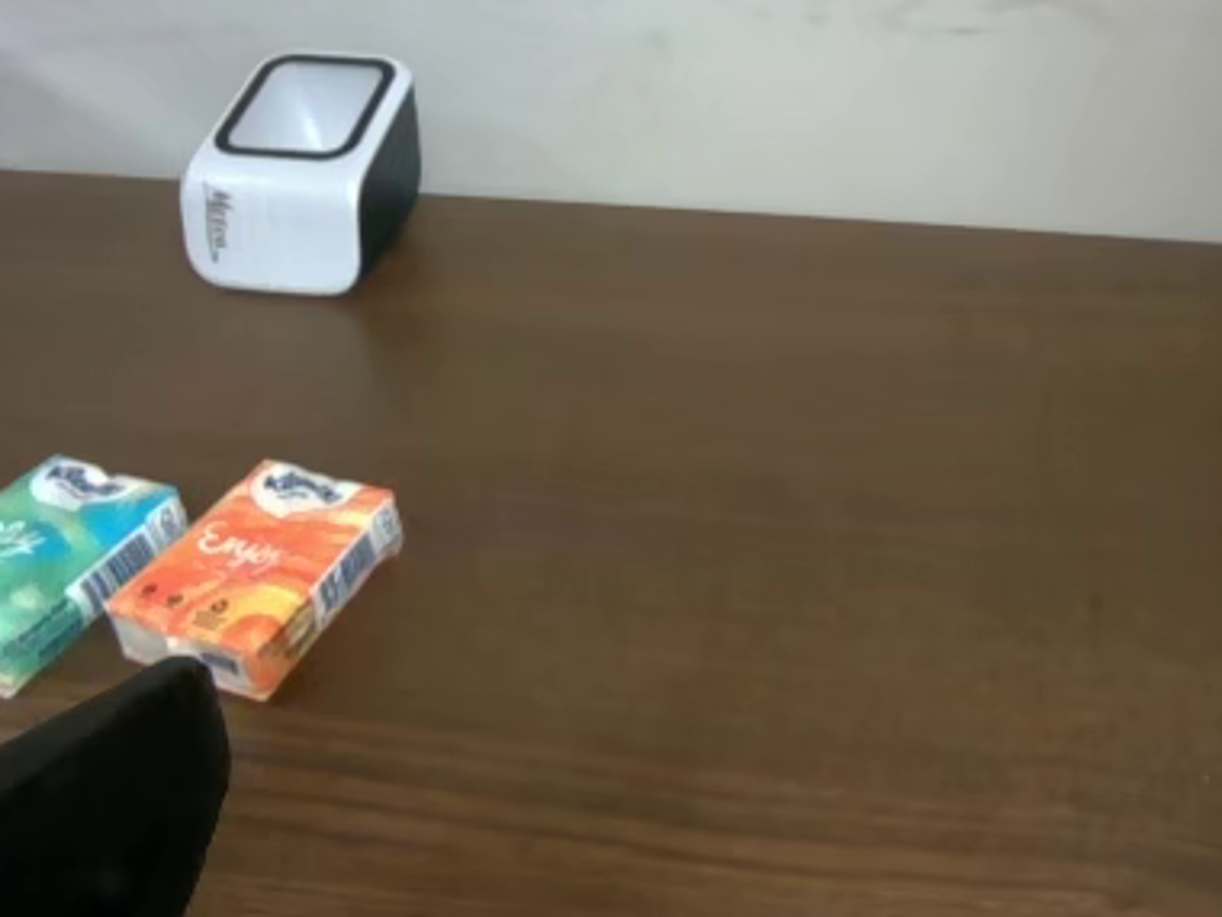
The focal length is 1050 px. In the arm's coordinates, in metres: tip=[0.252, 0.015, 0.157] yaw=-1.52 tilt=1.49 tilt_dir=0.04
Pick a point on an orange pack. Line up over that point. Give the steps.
Orange pack: pixel (252, 580)
Where the gripper would land: below the image
Gap right in the image ≈ -0.134 m
Gap up in the image ≈ 0.164 m
Image right, in the arm's axes = (cos(yaw), sin(yaw)) = (cos(-1.52), sin(-1.52)) = (0.051, -0.999)
Image up, in the arm's axes = (-sin(yaw), cos(yaw)) = (0.999, 0.051)
Move = gap right × image right + gap up × image up = -0.134 × (0.051, -0.999) + 0.164 × (0.999, 0.051) = (0.157, 0.142) m
Target = tip + move = (0.252, 0.015) + (0.157, 0.142) = (0.409, 0.157) m
Length of the move = √(0.157² + 0.142²) = 0.212 m
Already lined up (within 0.02 m)? 0.212 ≥ 0.02, so no
